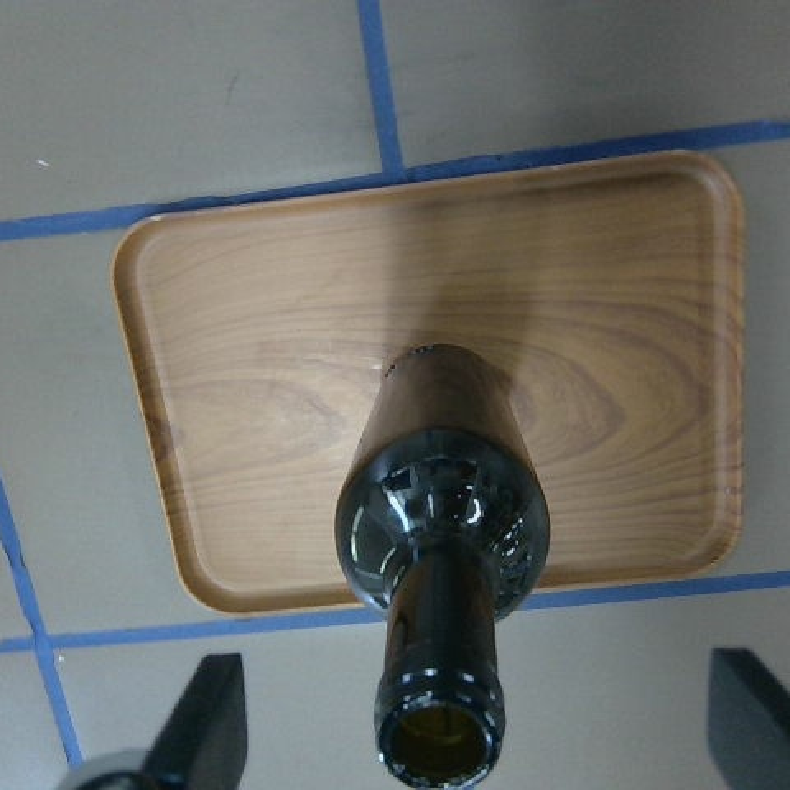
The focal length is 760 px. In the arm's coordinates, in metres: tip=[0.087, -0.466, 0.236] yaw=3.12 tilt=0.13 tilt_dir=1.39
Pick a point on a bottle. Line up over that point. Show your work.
Bottle: pixel (443, 530)
Spot straight below the gripper: (468, 627)
Error right in the picture ≈ -0.005 m
Error up in the picture ≈ 0.002 m
Picture right, in the arm's axes = (cos(yaw), sin(yaw)) = (cos(3.12), sin(3.12)) = (-1.000, 0.022)
Picture up, in the arm's axes = (-sin(yaw), cos(yaw)) = (-0.022, -1.000)
Move = error right × picture right + error up × picture up = -0.005 × (-1.000, 0.022) + 0.002 × (-0.022, -1.000) = (0.005, -0.002) m
Target = tip + move = (0.087, -0.466) + (0.005, -0.002) = (0.092, -0.468) m
Distance to move = √(0.005² + (-0.002)²) = 0.005 m
Already lined up (within 0.02 m)? 0.005 < 0.02, so yes
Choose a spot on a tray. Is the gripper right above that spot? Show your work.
Tray: pixel (590, 278)
Spot straight below the gripper: (468, 627)
Error right in the picture ≈ 0.071 m
Error up in the picture ≈ 0.058 m
Picture right, in the arm's axes = (cos(yaw), sin(yaw)) = (cos(3.12), sin(3.12)) = (-1.000, 0.022)
Picture up, in the arm's axes = (-sin(yaw), cos(yaw)) = (-0.022, -1.000)
Move = error right × picture right + error up × picture up = 0.071 × (-1.000, 0.022) + 0.058 × (-0.022, -1.000) = (-0.072, -0.056) m
Target = tip + move = (0.087, -0.466) + (-0.072, -0.056) = (0.015, -0.522) m
Distance to move = √((-0.072)² + (-0.056)²) = 0.091 m
Lined up (within 0.02 m)? 0.091 ≥ 0.02, so no
